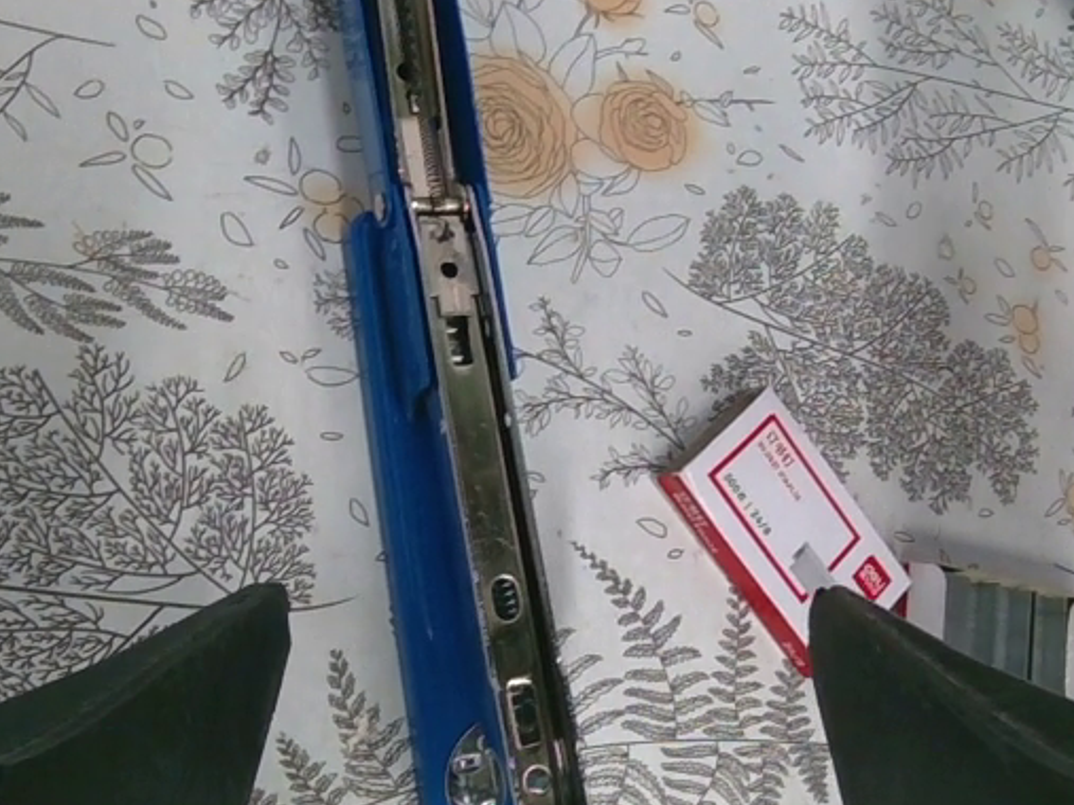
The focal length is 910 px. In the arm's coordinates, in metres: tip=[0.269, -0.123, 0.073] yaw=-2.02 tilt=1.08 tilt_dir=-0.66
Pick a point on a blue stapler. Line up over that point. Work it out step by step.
Blue stapler: pixel (450, 416)
Where the gripper would land: (481, 612)
Offset right in the picture ≈ -0.008 m
Offset up in the picture ≈ 0.040 m
Picture right, in the arm's axes = (cos(yaw), sin(yaw)) = (cos(-2.02), sin(-2.02)) = (-0.434, -0.901)
Picture up, in the arm's axes = (-sin(yaw), cos(yaw)) = (0.901, -0.434)
Move = offset right × picture right + offset up × picture up = -0.008 × (-0.434, -0.901) + 0.040 × (0.901, -0.434) = (0.040, -0.010) m
New position = tip + move = (0.269, -0.123) + (0.040, -0.010) = (0.309, -0.133) m
Length of the move = √(0.040² + (-0.010)²) = 0.041 m
Already lined up (within 0.02 m)? 0.041 ≥ 0.02, so no
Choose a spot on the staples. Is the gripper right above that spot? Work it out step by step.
Staples: pixel (1009, 619)
Where the gripper would land: (481, 612)
Offset right in the picture ≈ 0.167 m
Offset up in the picture ≈ 0.002 m
Picture right, in the arm's axes = (cos(yaw), sin(yaw)) = (cos(-2.02), sin(-2.02)) = (-0.434, -0.901)
Picture up, in the arm's axes = (-sin(yaw), cos(yaw)) = (0.901, -0.434)
Move = offset right × picture right + offset up × picture up = 0.167 × (-0.434, -0.901) + 0.002 × (0.901, -0.434) = (-0.071, -0.151) m
New position = tip + move = (0.269, -0.123) + (-0.071, -0.151) = (0.198, -0.274) m
Length of the move = √((-0.071)² + (-0.151)²) = 0.167 m
Lined up (within 0.02 m)? 0.167 ≥ 0.02, so no
